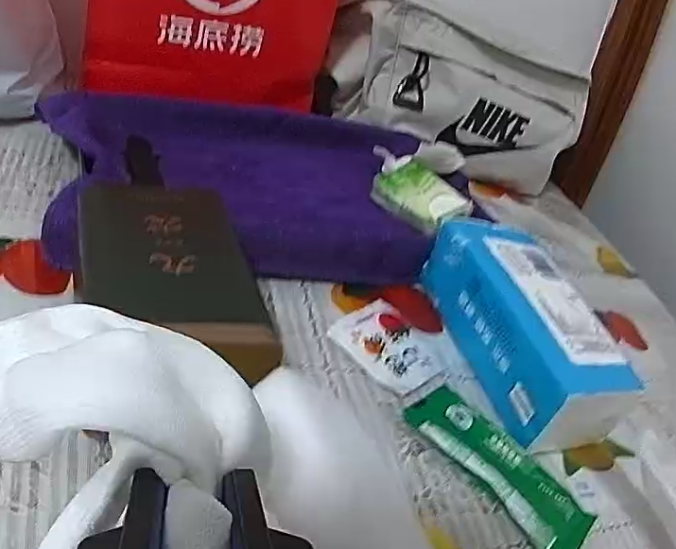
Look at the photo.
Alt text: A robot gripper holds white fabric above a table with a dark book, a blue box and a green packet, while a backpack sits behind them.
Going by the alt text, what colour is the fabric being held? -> White
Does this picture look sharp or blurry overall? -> Blurry
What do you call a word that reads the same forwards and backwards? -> A palindrome
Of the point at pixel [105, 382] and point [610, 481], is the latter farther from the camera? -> Yes.
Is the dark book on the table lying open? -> No, the book is closed.
